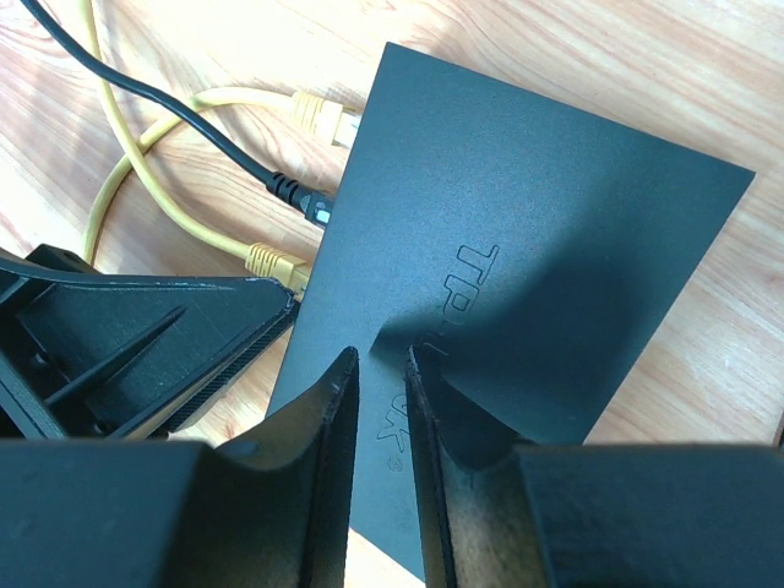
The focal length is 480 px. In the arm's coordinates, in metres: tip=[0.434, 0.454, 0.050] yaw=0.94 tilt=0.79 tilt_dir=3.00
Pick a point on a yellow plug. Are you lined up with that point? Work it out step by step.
Yellow plug: pixel (267, 262)
Spot straight below the gripper: (386, 354)
Gap right in the image ~ -0.057 m
Gap up in the image ~ 0.025 m
Image right, in the arm's axes = (cos(yaw), sin(yaw)) = (cos(0.94), sin(0.94)) = (0.590, 0.808)
Image up, in the arm's axes = (-sin(yaw), cos(yaw)) = (-0.808, 0.590)
Move = gap right * image right + gap up * image up = -0.057 * (0.590, 0.808) + 0.025 * (-0.808, 0.590) = (-0.054, -0.031) m
New position = tip + move = (0.434, 0.454) + (-0.054, -0.031) = (0.380, 0.423) m
Length of the move = sqrt((-0.054)**2 + (-0.031)**2) = 0.062 m
Lined up (within 0.02 m)? 0.062 >= 0.02, so no
